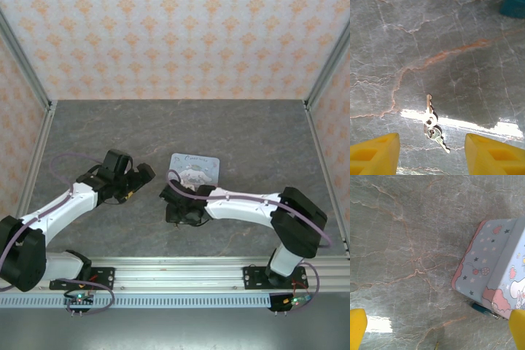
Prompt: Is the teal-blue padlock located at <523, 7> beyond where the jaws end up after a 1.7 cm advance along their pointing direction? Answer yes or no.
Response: yes

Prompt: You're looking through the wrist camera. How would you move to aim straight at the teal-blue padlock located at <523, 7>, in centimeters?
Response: To point right at the teal-blue padlock located at <523, 7>, I need to shift 6.0 cm to the right and 7.9 cm up.

